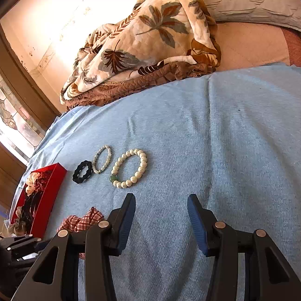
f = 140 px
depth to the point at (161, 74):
38.4 centimetres
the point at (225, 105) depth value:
21.7 centimetres
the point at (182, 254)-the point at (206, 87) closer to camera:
the point at (182, 254)
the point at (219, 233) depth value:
6.3 centimetres
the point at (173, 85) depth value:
35.7 centimetres
